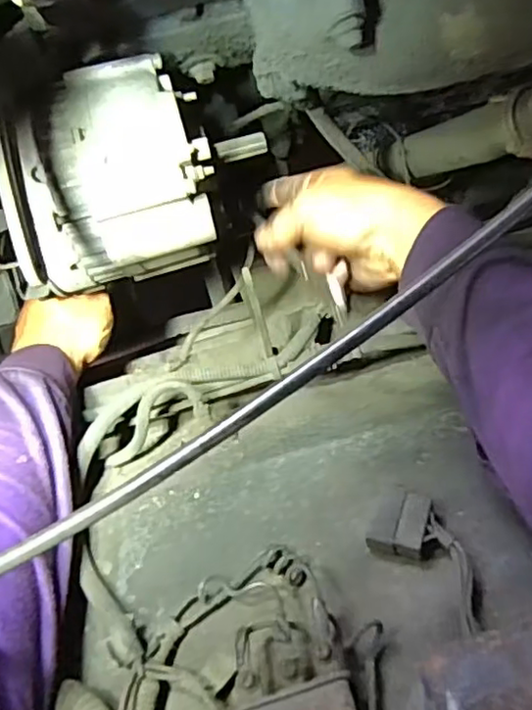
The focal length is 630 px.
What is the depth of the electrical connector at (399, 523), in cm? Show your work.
Edges: (402, 491), (402, 561)
Physical span ≈ 3.6 cm
Apparent span = 561 - 491 = 70 px
Distance = focal length * physical span / apparent span = 630 * 3.6 / 70 = 32.4 cm
